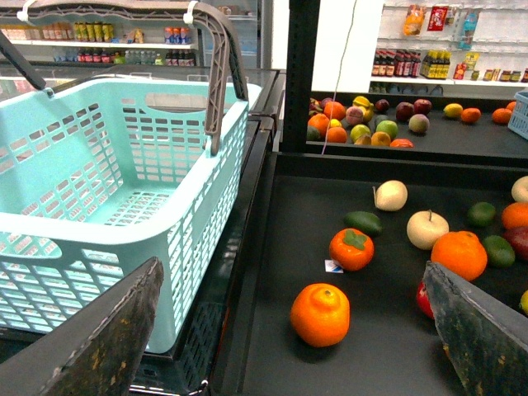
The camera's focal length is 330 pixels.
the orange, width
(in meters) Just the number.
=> 0.092
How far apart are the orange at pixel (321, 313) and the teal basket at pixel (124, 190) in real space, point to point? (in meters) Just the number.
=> 0.381
